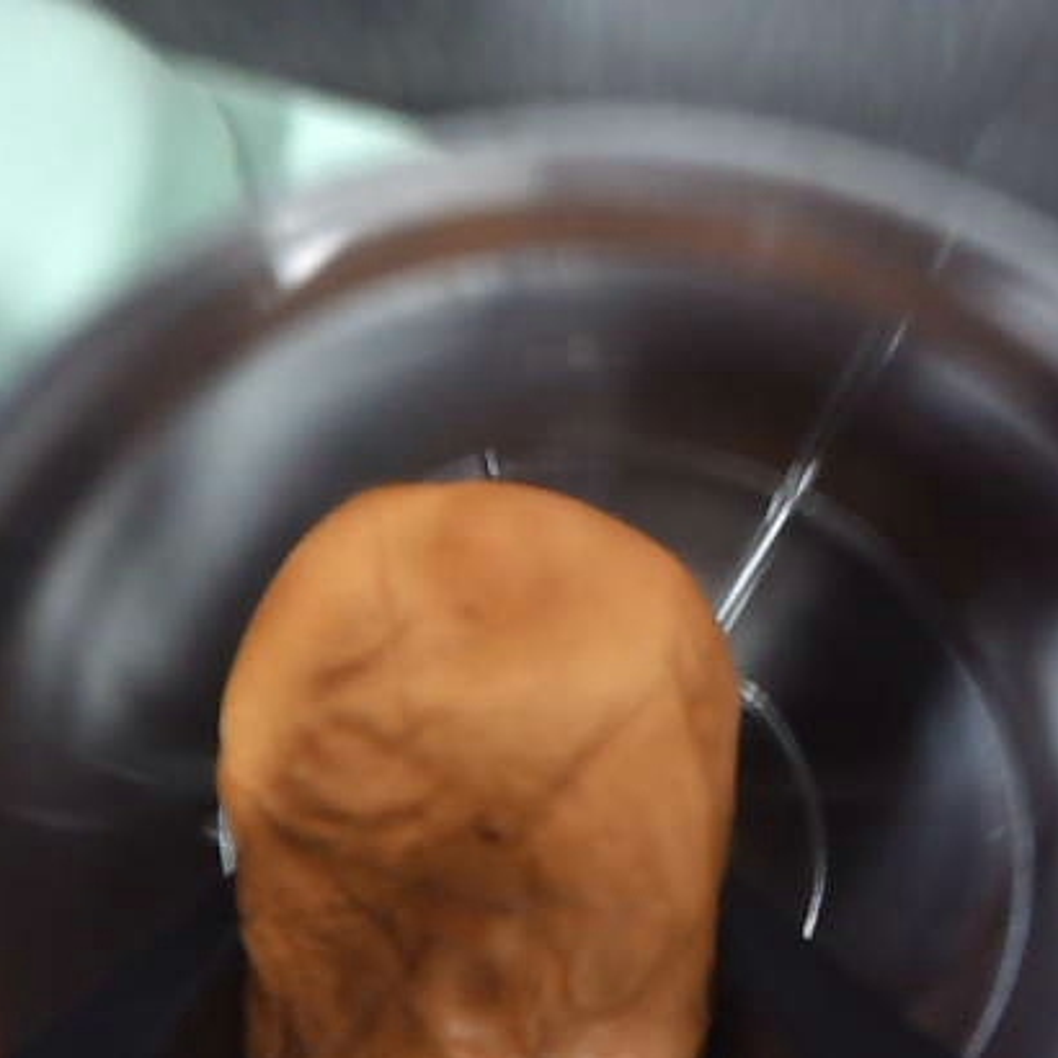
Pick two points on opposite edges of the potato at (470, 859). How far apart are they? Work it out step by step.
Actual size ≈ 4.1 cm
Opposite edges: (236, 859), (726, 859)
Size in pixels = 726 - 236 = 490 px
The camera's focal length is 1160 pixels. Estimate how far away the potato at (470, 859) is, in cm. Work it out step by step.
Distance = focal length · actual size / size in pixels = 1160 · 4.1 / 490 = 9.7 cm
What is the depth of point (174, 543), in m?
0.14
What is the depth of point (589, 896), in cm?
9.3
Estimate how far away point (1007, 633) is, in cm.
13.6
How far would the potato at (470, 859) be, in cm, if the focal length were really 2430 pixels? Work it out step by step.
Distance = focal length · actual size / size in pixels = 2430 · 4.1 / 490 = 20.3 cm
